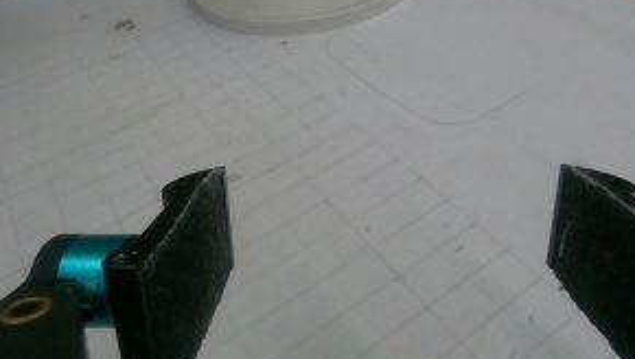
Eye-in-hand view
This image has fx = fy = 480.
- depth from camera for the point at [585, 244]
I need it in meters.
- Estimated at 0.087 meters.
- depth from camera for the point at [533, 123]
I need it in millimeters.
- It's roughly 269 millimeters from the lens.
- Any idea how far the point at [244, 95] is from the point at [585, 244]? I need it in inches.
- Looks like 10.5 inches.
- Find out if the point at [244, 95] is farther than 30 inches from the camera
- No
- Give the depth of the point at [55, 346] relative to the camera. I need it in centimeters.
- 5.7 centimeters from the camera.
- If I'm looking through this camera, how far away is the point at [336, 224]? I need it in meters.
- Approximately 0.235 meters.
